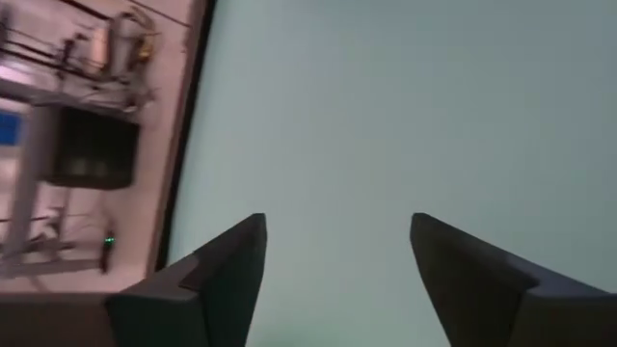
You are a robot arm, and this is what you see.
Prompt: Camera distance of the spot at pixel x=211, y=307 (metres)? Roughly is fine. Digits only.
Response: 0.06

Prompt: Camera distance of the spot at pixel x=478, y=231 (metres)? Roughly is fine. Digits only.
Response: 0.19

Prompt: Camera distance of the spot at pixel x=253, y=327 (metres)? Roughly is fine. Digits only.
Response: 0.29

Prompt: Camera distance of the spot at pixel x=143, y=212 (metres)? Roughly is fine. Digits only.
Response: 2.01

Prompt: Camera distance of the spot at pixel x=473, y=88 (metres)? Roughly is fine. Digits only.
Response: 0.21

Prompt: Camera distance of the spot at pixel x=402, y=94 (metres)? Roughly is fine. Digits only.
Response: 0.24

